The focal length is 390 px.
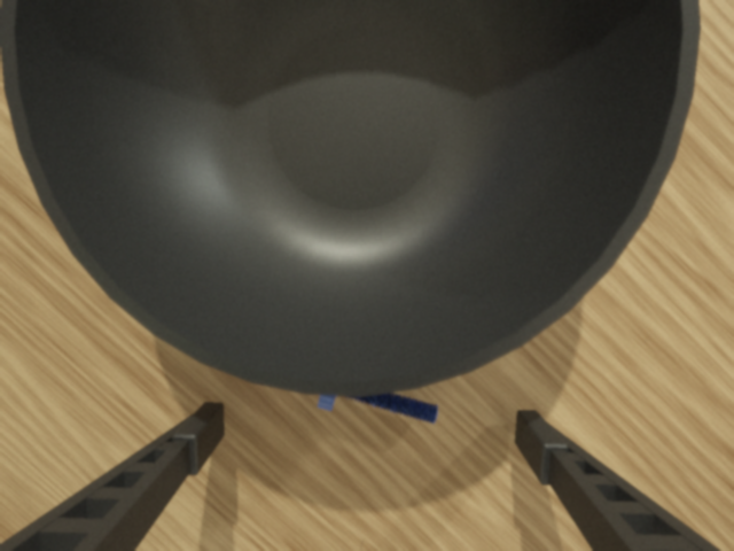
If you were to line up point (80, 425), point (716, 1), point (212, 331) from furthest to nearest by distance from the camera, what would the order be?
point (80, 425)
point (716, 1)
point (212, 331)

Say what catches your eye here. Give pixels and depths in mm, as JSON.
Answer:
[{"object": "bowl", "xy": [348, 169], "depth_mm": 114}, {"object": "bolt", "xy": [392, 404], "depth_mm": 116}]

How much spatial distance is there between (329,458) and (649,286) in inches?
4.44

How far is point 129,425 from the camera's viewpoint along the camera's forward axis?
131mm

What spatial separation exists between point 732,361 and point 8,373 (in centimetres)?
23.0

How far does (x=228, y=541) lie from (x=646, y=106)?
0.169 meters

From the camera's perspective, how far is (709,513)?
4.94 inches

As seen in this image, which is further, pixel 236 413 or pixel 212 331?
pixel 236 413

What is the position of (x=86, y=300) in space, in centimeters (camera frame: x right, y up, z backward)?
(-9.0, -0.8, -12.6)

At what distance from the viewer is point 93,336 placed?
0.419 ft

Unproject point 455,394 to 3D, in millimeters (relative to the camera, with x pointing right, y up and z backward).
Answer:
(28, -38, -125)

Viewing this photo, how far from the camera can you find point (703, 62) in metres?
0.110

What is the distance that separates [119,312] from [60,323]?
20 mm

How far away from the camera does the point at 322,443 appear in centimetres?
12.8

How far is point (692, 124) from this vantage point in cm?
11.2

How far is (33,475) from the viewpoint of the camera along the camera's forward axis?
13.4cm

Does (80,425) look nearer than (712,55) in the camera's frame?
No

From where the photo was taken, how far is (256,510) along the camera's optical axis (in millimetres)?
132
